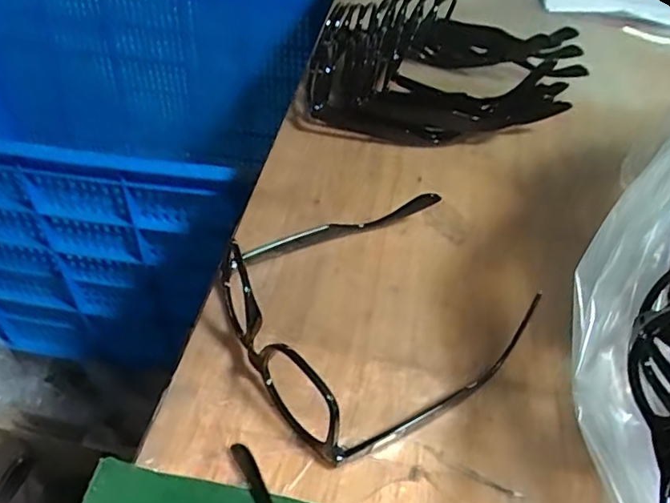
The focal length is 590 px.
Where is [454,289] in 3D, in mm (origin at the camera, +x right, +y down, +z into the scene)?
(78, 25, 383)

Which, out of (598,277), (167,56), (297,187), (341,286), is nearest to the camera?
(598,277)

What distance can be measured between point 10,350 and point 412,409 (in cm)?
70.1

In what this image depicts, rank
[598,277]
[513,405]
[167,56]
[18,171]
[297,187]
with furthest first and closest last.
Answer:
1. [167,56]
2. [18,171]
3. [297,187]
4. [513,405]
5. [598,277]

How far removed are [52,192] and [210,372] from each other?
38.6 centimetres

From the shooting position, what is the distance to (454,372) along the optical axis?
33.6 cm

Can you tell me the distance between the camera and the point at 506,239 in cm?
41.5

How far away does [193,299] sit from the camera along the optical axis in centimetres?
71.5

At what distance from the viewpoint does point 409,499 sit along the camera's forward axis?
0.286 m

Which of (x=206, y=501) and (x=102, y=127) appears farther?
(x=102, y=127)

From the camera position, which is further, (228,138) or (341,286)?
(228,138)

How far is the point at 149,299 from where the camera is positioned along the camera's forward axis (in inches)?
28.56

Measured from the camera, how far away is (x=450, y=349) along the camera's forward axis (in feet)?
1.151

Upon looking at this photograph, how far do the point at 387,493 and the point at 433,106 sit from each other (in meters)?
0.307

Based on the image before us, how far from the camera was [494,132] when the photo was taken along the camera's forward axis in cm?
49.6

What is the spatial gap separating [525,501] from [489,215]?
210 mm

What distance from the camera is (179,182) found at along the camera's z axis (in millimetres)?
574

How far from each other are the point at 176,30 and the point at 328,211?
2.039 ft

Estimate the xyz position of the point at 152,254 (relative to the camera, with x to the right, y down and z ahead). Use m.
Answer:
(-0.200, 0.003, 0.652)

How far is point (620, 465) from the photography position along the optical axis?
25.1 cm

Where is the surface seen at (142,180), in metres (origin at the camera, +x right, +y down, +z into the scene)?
(-0.186, -0.069, 0.574)

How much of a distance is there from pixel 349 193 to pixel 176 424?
20.7 centimetres

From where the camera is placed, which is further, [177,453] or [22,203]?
[22,203]
